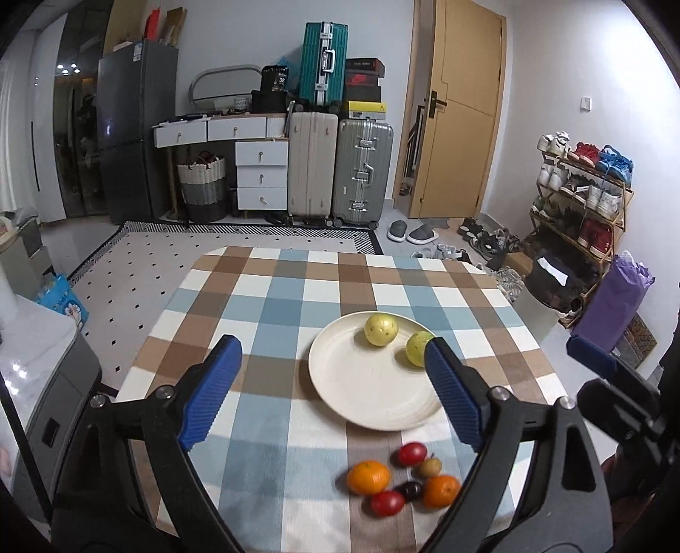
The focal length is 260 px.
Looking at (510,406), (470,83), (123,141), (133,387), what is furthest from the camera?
(470,83)

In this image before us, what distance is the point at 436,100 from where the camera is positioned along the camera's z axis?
5.218 ft

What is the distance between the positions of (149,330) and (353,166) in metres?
1.47

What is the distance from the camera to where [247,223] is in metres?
1.78

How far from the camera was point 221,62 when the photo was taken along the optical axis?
1.47m

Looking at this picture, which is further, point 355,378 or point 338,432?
point 355,378

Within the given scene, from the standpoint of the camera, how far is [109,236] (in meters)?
1.49

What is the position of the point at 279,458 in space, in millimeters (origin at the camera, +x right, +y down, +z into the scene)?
(-58, 208, 224)

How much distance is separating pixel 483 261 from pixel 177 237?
2071 mm

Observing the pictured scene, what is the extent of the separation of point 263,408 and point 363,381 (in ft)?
0.44

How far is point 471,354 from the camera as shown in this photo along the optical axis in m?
0.37

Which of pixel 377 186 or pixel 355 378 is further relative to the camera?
pixel 377 186

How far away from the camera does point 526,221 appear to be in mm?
1746

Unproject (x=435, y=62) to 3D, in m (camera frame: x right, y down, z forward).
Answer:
(0.779, -1.541, 1.408)

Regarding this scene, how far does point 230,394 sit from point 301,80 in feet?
5.59

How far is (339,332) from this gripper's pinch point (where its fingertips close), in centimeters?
26.0

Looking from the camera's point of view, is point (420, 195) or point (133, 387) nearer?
point (133, 387)

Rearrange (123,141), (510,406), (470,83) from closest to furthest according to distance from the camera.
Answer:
1. (510,406)
2. (123,141)
3. (470,83)

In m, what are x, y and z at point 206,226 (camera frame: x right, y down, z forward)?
(-0.898, -0.285, 1.704)

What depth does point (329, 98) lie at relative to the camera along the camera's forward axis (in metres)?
1.41

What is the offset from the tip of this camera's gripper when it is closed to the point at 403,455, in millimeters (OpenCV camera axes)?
(76, 167, 88)

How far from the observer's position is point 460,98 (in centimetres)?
162.7

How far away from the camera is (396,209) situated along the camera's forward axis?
2.27 meters

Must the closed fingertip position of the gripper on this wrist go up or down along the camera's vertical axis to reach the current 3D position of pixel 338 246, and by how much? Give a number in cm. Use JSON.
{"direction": "up", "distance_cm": 16.0}

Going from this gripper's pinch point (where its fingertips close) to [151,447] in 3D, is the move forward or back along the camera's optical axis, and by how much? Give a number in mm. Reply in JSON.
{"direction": "back", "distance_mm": 85}

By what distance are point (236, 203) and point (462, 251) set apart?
1.56 m

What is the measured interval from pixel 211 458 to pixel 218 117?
176.9 cm
